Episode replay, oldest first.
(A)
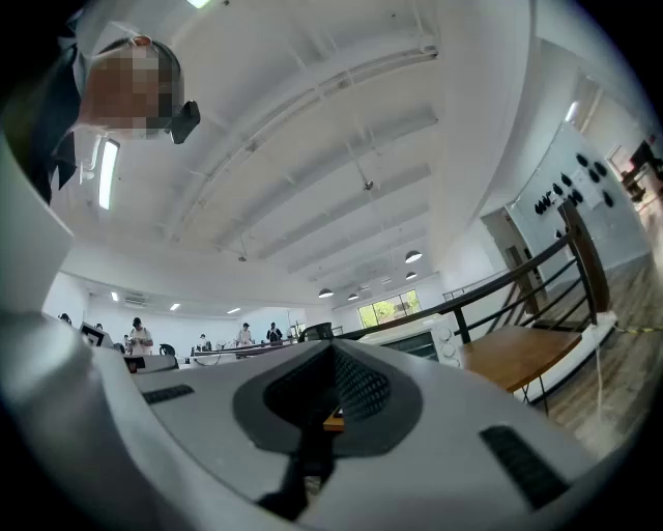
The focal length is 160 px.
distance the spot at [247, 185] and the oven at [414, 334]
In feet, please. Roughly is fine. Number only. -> 10
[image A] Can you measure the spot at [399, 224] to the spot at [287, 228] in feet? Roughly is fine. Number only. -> 11
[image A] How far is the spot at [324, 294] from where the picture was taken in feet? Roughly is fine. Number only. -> 17
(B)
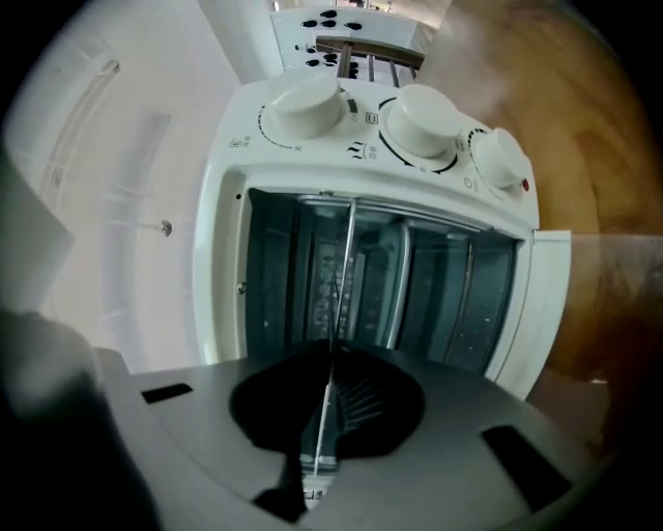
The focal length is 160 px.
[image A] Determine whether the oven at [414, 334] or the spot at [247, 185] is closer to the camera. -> oven at [414, 334]
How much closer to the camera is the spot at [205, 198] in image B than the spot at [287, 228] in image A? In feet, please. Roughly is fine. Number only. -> 12
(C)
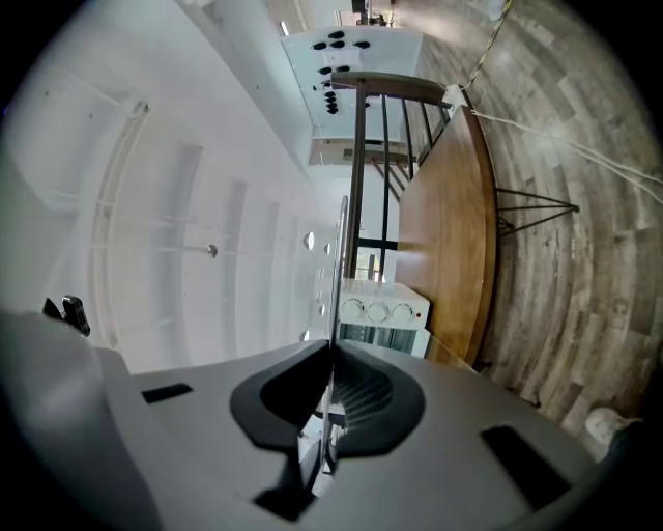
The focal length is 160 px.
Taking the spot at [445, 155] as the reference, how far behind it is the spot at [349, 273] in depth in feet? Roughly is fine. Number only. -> 2
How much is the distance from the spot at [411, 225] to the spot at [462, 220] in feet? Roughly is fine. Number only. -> 1
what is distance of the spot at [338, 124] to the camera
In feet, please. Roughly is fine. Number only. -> 11
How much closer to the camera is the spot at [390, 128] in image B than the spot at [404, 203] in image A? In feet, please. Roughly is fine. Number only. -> 12
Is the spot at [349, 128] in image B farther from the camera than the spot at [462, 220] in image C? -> Nope.
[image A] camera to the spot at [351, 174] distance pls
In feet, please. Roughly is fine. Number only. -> 9
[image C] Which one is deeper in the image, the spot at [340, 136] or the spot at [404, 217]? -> spot at [340, 136]
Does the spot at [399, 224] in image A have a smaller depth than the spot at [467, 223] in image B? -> Nope.
